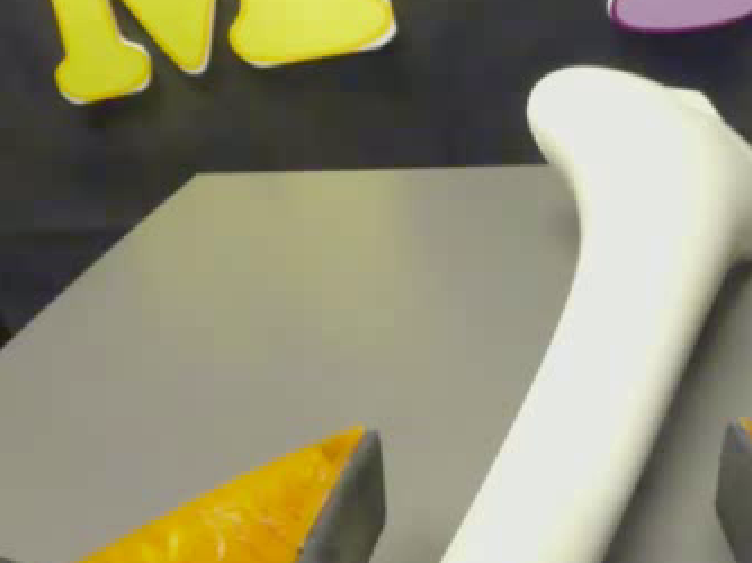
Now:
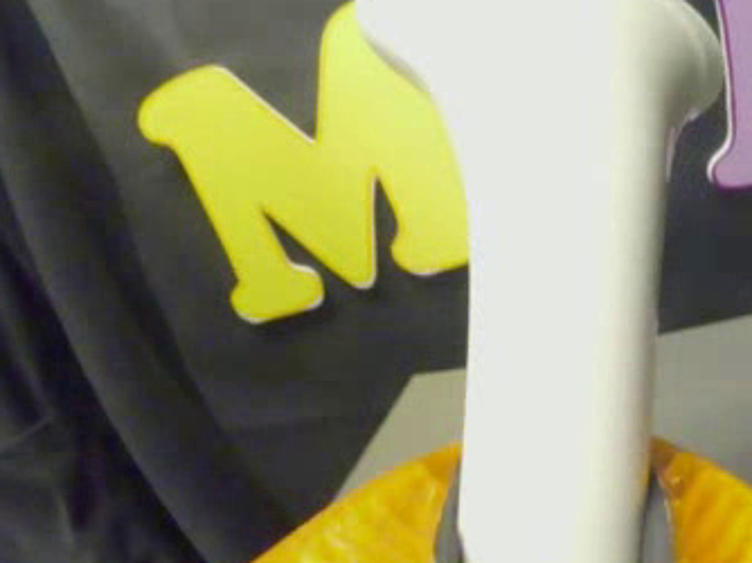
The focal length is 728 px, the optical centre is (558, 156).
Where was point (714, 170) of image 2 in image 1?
[615, 3]
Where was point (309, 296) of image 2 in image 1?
[136, 78]
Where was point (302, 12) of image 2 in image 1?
out of view
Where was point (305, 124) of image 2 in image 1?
out of view
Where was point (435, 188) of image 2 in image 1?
out of view
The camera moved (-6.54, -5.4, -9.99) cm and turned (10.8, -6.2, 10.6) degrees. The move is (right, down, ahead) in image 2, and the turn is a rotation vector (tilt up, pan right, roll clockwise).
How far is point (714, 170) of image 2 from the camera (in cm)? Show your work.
Same point in image 1: (615, 3)
Lens distortion: too large to triangulate
Estimated depth ≈ 69.4 cm
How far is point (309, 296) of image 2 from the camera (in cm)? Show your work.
Same point in image 1: (136, 78)
Lens distortion: too large to triangulate
Estimated depth ≈ 69.7 cm
